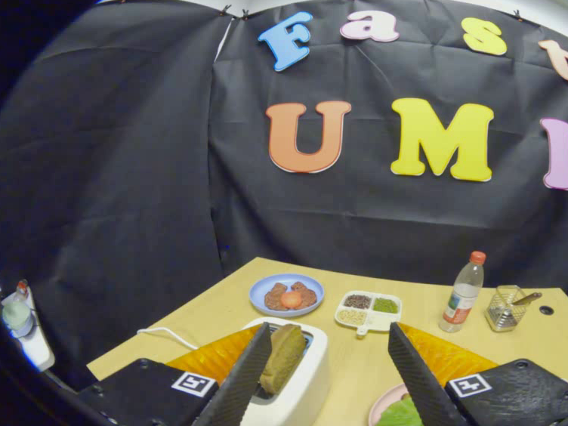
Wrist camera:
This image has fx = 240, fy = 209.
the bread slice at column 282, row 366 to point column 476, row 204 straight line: 81.5 centimeters
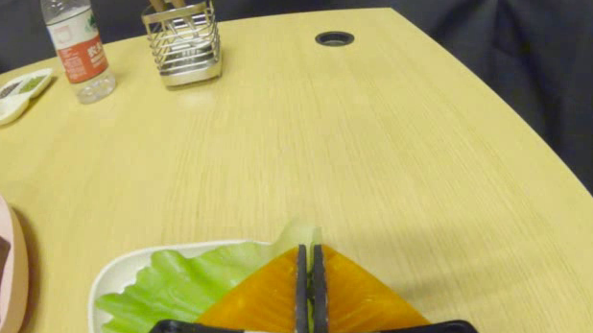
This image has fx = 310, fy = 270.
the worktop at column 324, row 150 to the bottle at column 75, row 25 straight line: 33.5 centimeters
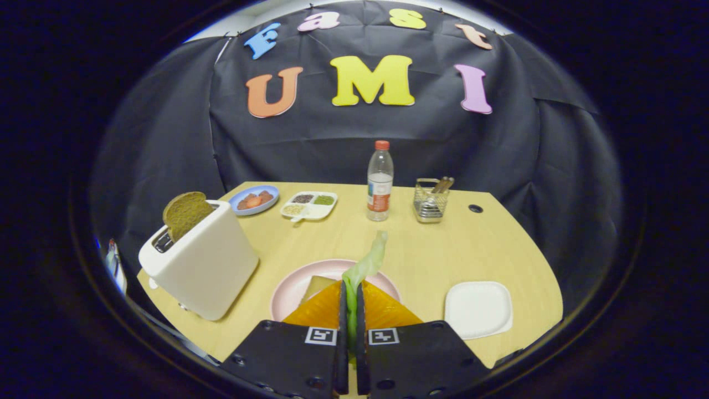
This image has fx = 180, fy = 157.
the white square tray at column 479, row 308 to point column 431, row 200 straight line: 33.3 centimeters
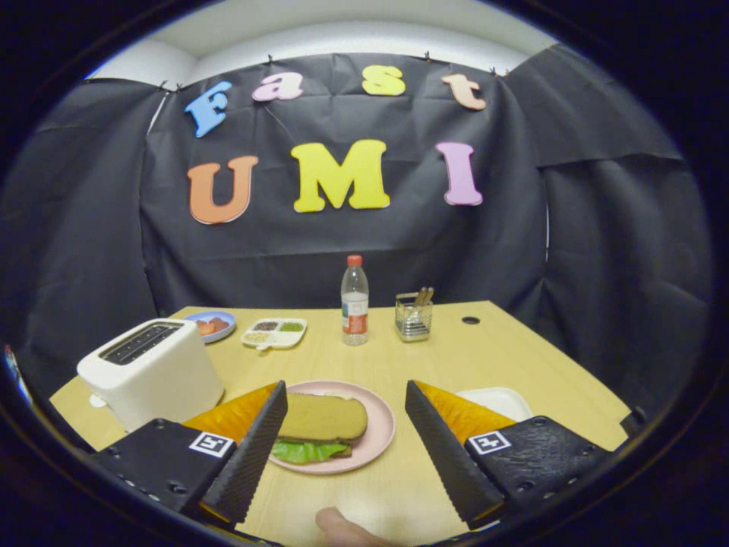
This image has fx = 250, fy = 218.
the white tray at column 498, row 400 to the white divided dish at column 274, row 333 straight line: 54.1 centimeters
